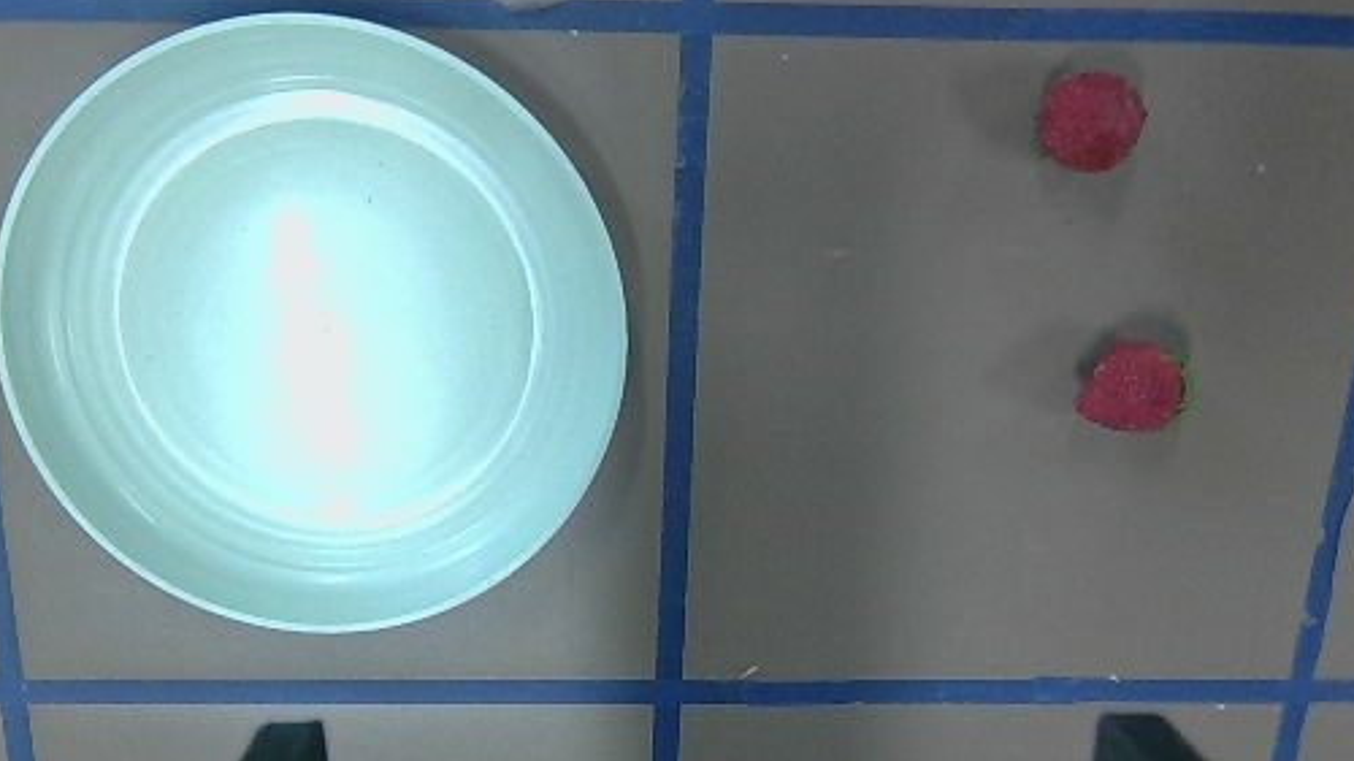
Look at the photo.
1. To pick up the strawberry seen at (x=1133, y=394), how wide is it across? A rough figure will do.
3 cm
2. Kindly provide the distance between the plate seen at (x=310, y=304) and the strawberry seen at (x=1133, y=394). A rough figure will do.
27 cm
